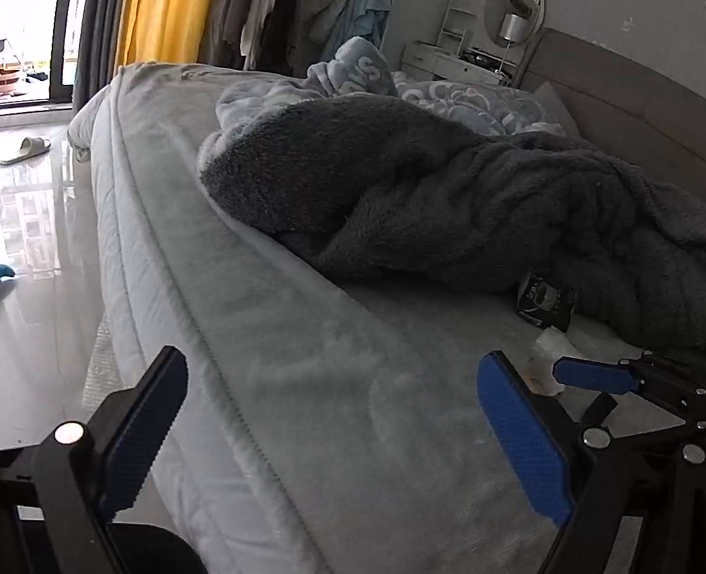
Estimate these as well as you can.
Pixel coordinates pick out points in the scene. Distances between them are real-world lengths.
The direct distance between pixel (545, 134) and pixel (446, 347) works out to 44.8 cm.
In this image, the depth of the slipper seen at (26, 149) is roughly 113.1 cm.
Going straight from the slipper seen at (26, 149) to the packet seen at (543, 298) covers 177.0 cm.
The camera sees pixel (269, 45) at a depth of 155.0 cm.
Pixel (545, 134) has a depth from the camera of 56.6 cm.
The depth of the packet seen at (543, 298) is 40.2 cm.
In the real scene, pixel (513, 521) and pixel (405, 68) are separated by 262.0 cm, point to point.
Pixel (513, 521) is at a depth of 19.6 cm.
